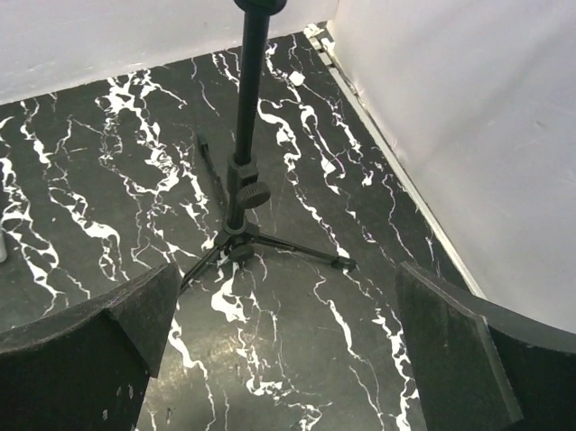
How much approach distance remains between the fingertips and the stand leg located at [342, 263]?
135 mm

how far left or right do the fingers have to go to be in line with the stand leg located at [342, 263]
61 mm to the right

